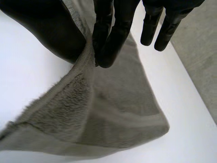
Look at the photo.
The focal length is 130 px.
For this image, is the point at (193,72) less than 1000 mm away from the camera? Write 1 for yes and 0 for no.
1
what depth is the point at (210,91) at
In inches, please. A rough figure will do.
About 24 in.
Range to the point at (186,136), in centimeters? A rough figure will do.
About 44 cm.
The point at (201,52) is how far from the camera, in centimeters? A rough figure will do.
About 65 cm.
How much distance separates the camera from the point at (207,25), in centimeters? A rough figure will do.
About 64 cm.
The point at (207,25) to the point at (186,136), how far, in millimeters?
About 544 mm.
